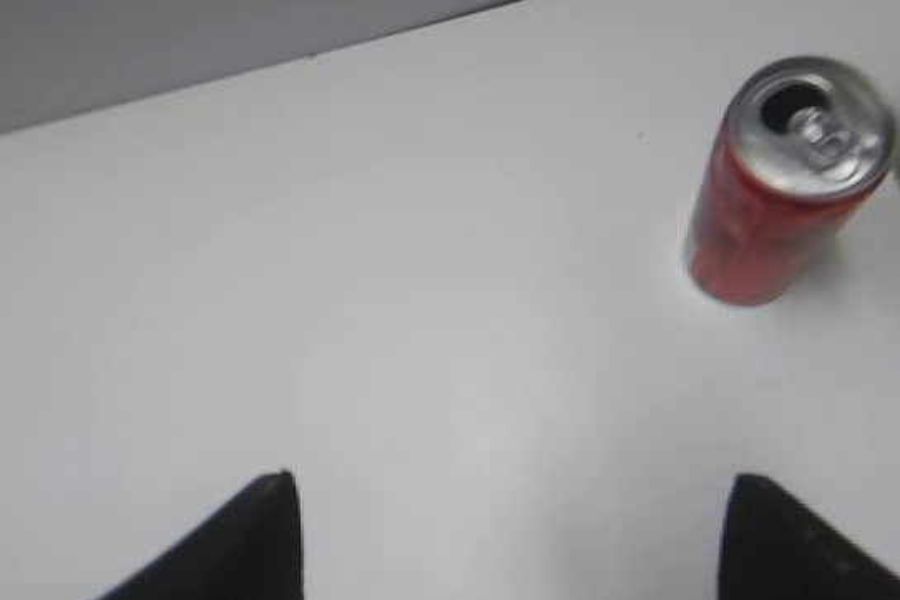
horizontal and vertical fingertip correction for the red drink can (cm; positive means left and down) = [-9.2, -2.2]
distance from camera to the red drink can (cm) = 26.8
